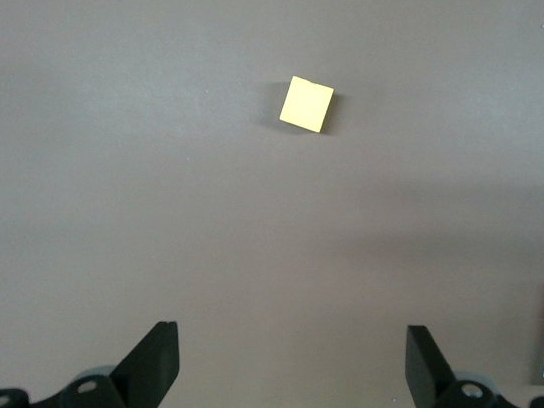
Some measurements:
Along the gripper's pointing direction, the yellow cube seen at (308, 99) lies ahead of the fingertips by 38.8 centimeters.
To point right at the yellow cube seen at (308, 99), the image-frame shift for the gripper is up.
